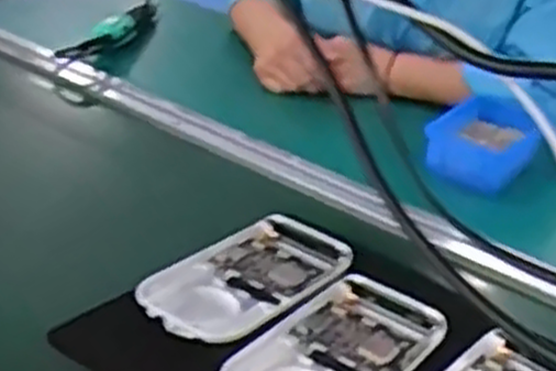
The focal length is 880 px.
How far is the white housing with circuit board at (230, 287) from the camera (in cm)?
66.9
